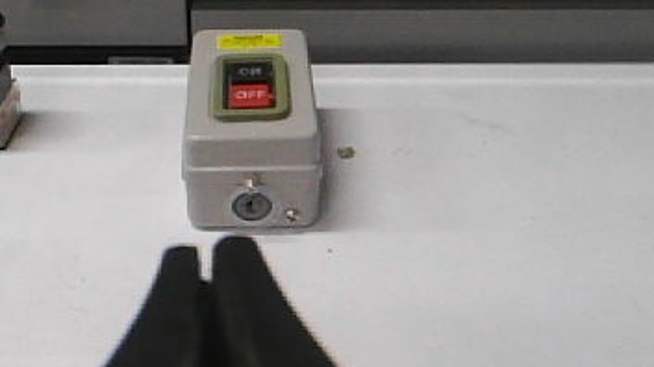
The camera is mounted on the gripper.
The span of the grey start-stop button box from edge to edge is 5.4 centimeters.
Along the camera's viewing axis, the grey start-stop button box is 37.7 centimeters out.
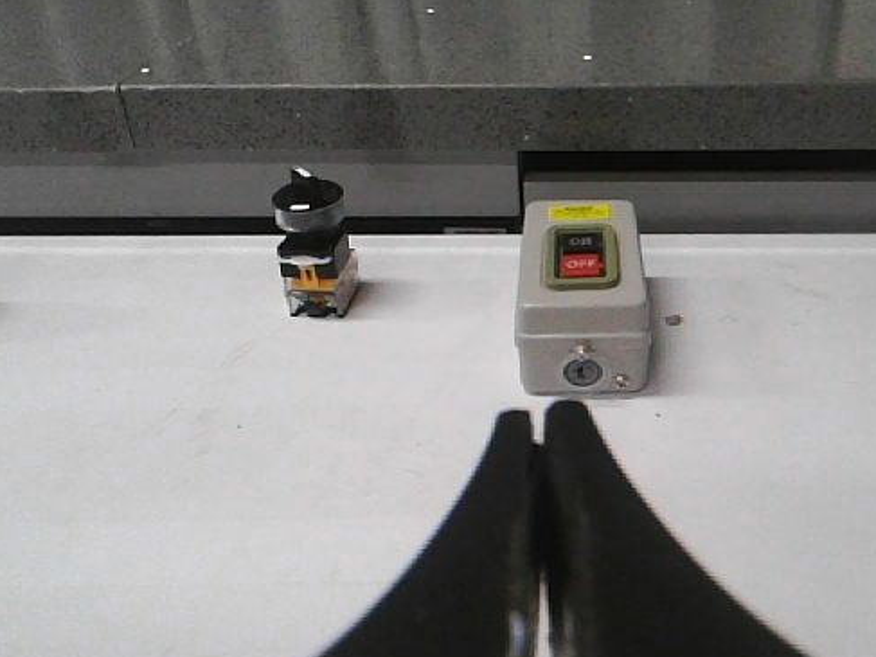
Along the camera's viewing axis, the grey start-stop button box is 37.5 centimeters out.
